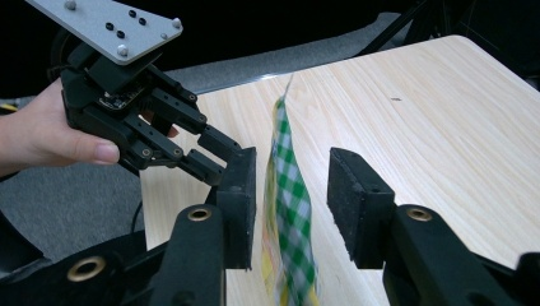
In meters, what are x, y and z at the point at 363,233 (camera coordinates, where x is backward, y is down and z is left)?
(-0.077, 0.023, -0.026)

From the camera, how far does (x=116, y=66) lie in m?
0.180

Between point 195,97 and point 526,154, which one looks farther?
point 526,154

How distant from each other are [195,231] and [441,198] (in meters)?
0.346

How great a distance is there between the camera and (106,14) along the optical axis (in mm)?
170

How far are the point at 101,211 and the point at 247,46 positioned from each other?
878mm

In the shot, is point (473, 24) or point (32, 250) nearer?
point (32, 250)

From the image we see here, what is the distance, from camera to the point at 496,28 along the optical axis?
3.887 ft

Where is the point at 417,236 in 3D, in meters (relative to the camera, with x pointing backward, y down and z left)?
(-0.061, 0.019, -0.033)

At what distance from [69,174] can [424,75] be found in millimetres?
1205

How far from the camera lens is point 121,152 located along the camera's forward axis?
204 mm

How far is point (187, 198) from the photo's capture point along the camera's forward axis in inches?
13.01

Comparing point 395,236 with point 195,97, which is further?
point 195,97

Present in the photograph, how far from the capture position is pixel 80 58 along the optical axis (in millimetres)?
189

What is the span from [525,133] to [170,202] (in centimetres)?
48.5

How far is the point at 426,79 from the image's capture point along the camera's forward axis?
445mm

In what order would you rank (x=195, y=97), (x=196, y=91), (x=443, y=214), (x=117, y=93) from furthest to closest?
1. (x=196, y=91)
2. (x=443, y=214)
3. (x=195, y=97)
4. (x=117, y=93)

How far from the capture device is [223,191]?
2.96 inches

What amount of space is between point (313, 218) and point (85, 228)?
0.933 metres

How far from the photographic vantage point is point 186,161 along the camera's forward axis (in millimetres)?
220

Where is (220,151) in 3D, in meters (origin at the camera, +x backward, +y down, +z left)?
(-0.249, -0.001, 0.044)

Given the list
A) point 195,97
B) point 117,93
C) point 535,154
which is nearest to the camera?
point 117,93

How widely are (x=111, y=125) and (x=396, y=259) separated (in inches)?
7.65
